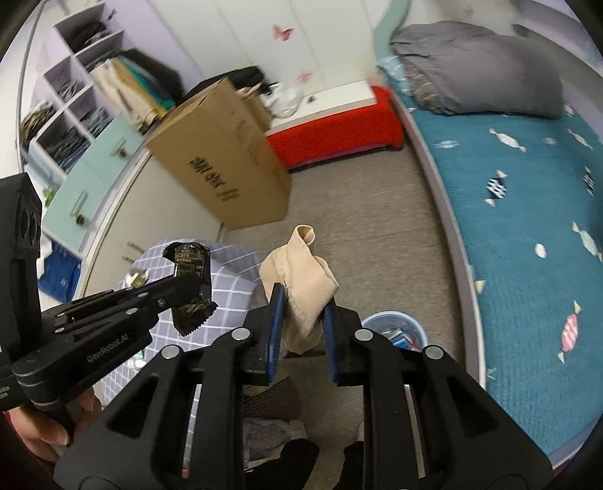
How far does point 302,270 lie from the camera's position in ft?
0.380

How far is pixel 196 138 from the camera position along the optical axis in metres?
0.908

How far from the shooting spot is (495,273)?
422mm

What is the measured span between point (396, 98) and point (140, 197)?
1.407 metres

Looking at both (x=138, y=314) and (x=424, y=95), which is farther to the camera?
(x=424, y=95)

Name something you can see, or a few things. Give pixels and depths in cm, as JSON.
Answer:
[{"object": "light blue bin", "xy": [391, 325], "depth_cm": 71.2}]

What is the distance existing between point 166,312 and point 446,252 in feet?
3.461

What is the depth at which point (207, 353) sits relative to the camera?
65mm

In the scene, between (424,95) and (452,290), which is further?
(452,290)

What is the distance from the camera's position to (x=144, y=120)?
951mm

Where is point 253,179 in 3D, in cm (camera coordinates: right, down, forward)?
(-25.7, -26.9, 115.5)

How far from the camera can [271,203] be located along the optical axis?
50.90 inches

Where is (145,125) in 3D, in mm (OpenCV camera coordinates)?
(-901, -611, 1000)

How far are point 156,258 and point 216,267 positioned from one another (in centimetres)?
24.1

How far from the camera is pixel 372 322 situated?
2.228 ft

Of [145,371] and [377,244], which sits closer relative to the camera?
[145,371]

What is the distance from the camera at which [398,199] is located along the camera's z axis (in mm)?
1154
